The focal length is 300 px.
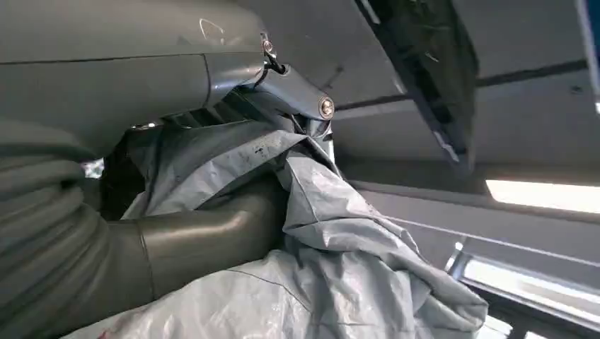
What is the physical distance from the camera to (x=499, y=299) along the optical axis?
2483 millimetres

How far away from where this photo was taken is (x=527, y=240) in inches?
88.28

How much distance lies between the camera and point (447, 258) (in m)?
2.883

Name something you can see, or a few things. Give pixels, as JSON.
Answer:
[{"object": "crumpled parcel", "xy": [339, 261]}]

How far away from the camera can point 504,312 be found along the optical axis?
2409mm
